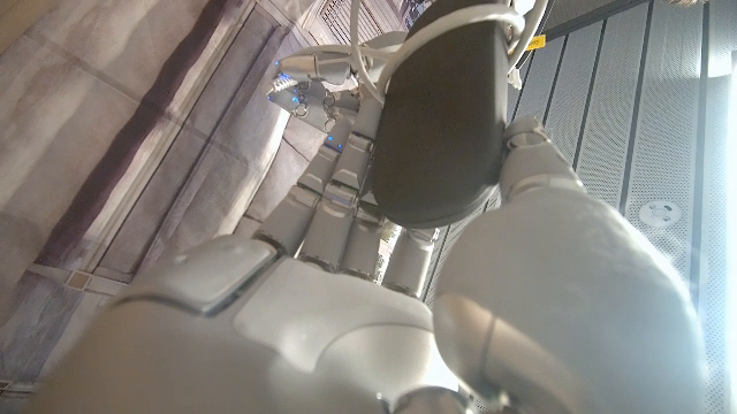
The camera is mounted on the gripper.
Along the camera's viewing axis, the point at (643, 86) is 49.7 inches out.
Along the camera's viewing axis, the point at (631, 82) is 51.7 inches out.
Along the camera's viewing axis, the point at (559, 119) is 59.6 inches out.
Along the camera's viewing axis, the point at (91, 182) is 17.1 inches out.
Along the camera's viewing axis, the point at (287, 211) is 4.1 inches out.
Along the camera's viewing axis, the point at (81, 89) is 16.6 inches out.
